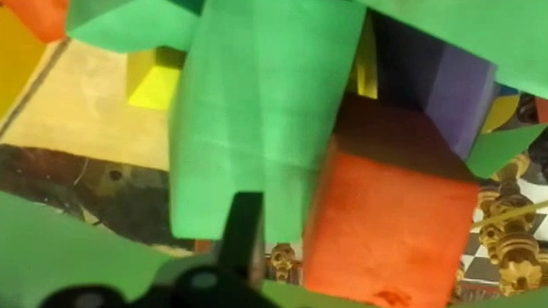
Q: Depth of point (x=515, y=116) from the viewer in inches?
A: About 9.3 inches.
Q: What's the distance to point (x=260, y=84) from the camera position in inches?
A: About 6.2 inches.
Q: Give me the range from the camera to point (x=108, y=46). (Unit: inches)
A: About 7.2 inches.
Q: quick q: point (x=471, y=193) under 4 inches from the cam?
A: No.
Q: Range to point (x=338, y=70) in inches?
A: About 6.2 inches.
